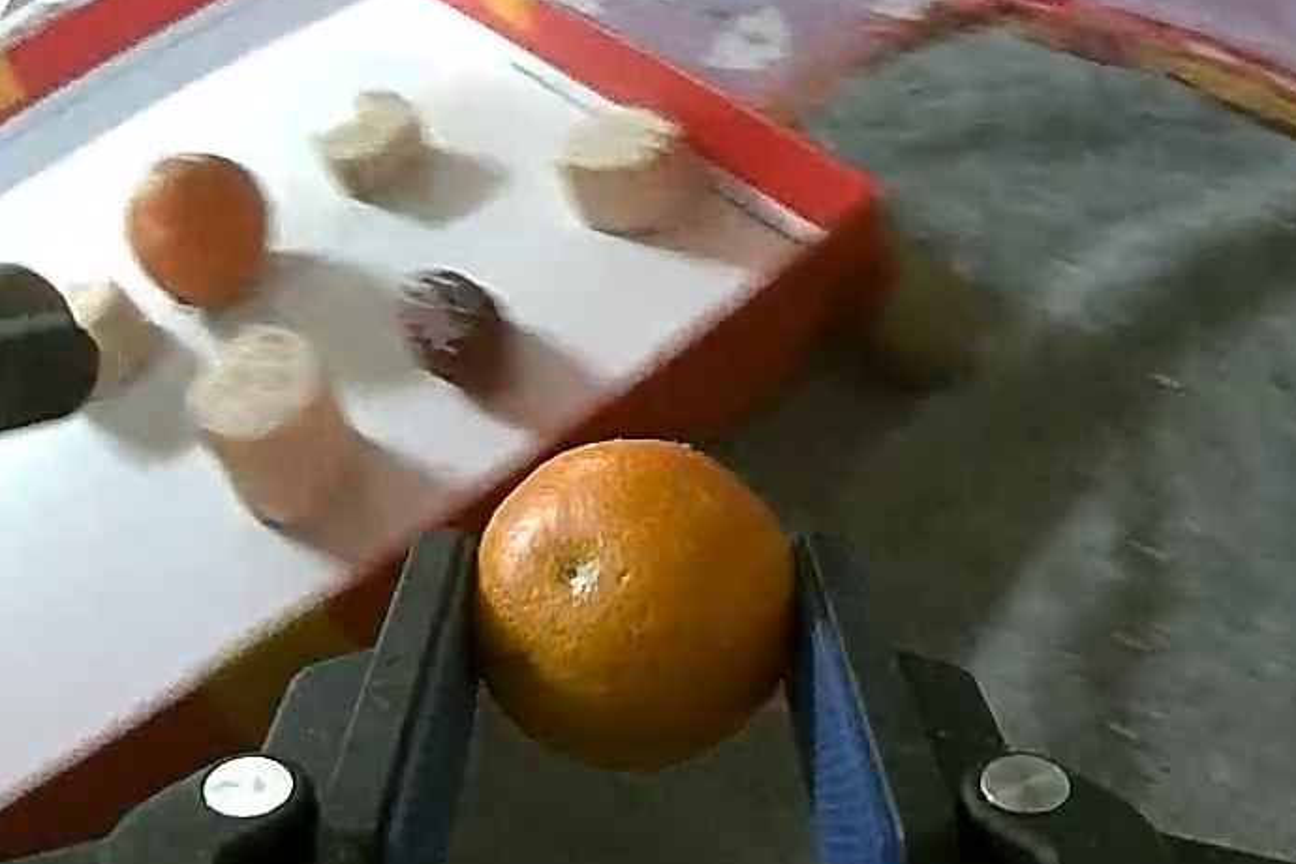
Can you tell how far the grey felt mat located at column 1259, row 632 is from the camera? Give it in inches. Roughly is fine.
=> approx. 7 inches
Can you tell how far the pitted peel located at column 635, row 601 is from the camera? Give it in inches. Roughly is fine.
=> approx. 4 inches
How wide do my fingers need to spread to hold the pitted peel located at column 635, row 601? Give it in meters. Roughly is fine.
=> approx. 0.03 meters
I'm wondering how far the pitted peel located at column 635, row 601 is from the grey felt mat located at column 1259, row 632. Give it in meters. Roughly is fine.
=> approx. 0.13 meters
